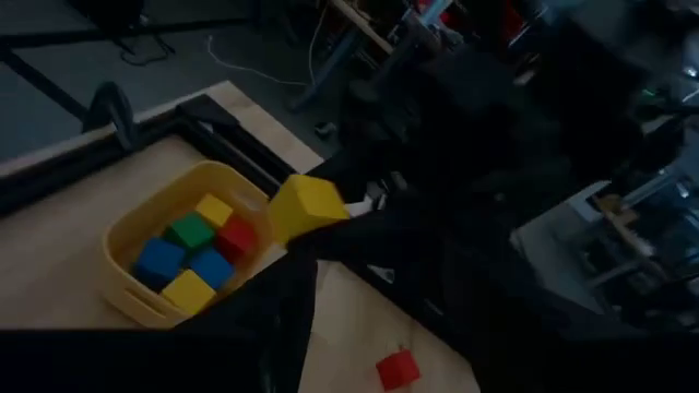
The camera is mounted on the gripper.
When rendering a z-buffer whose values increase with distance from the camera, which has the smaller value, the yellow cube @ (307, 205) or the green block @ (190, 233)? -> the yellow cube
Moving the green block @ (190, 233) the least distance sideways to touch a side border, which border, left or right, would it touch? -> left
True or false: from the camera, it is false that the yellow cube @ (307, 205) is right of the green block @ (190, 233)? -> false
